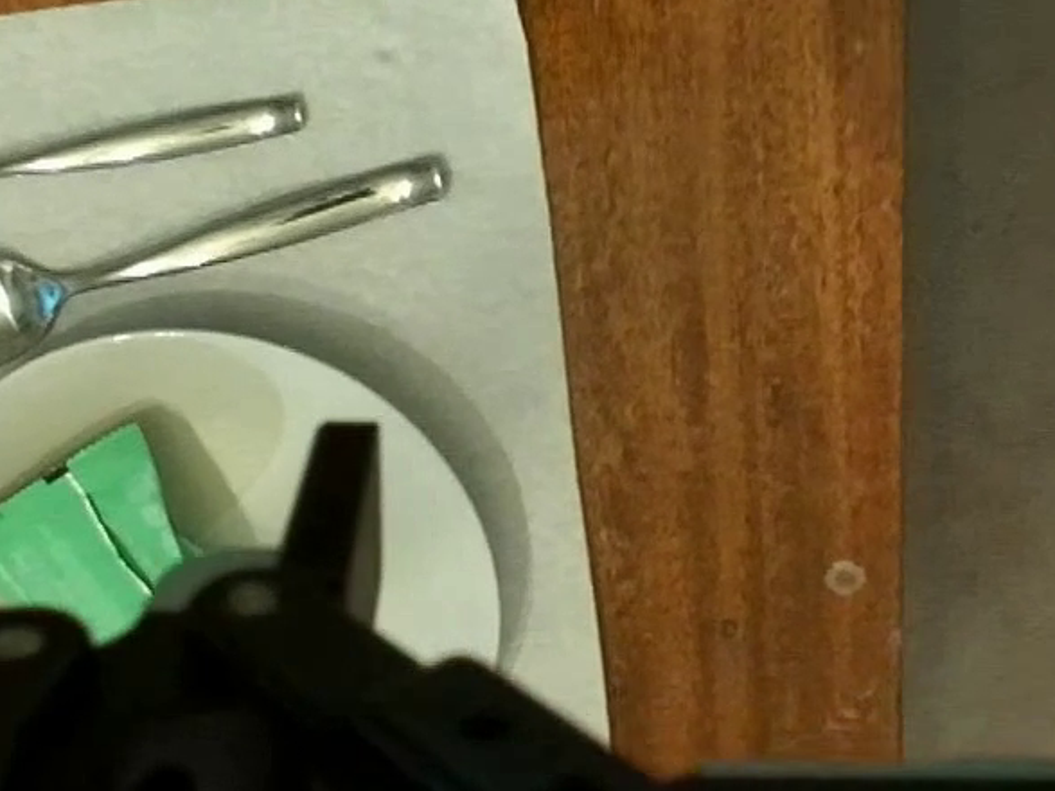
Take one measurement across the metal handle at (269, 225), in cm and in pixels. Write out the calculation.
Physical size ~ 14.2 cm
Opposite edges: (64, 285), (448, 174)
Size in pixels = sqrt((448 - 64)**2 + (285 - 174)**2) = 400 px
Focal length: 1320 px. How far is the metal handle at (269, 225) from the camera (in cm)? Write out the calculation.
Distance = focal length * physical size / size in pixels = 1320 * 14.2 / 400 = 46.9 cm
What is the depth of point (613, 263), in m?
0.469
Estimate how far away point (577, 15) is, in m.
0.445
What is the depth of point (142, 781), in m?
0.112
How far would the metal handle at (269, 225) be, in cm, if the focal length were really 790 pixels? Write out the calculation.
Distance = focal length * physical size / size in pixels = 790 * 14.2 / 400 = 28.0 cm
